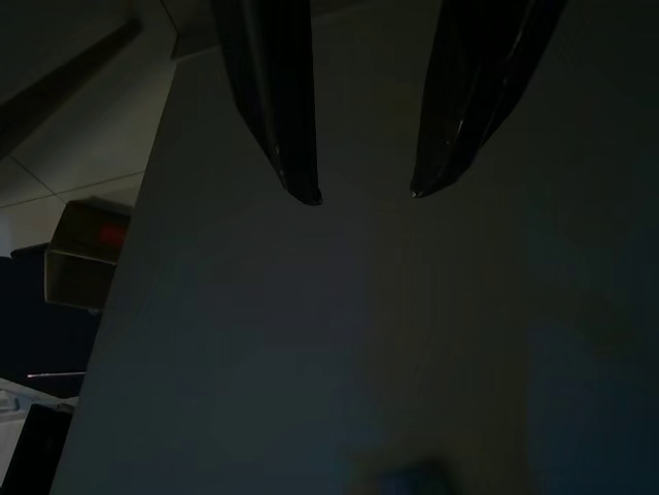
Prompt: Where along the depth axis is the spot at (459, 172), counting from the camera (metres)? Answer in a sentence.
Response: The spot at (459, 172) lies at roughly 0.090 metres from the camera.

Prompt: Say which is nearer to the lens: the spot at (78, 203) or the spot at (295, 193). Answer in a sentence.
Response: From the camera's viewpoint, the closer of the spot at (78, 203) and the spot at (295, 193) is the spot at (295, 193).

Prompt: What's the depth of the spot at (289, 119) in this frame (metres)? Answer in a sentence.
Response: The spot at (289, 119) has a depth from the camera of 0.076 metres.

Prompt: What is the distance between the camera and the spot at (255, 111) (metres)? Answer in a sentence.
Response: Relative to the camera, the spot at (255, 111) sits at a depth of 0.074 metres.

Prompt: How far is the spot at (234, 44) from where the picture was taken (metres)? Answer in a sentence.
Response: Relative to the camera, the spot at (234, 44) sits at a depth of 0.066 metres.

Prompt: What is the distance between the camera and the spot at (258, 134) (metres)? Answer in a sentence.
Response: The spot at (258, 134) is at a depth of 0.079 metres.

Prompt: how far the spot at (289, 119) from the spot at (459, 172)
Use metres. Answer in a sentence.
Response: The segment joining the spot at (289, 119) and the spot at (459, 172) has a length of 0.038 metres.

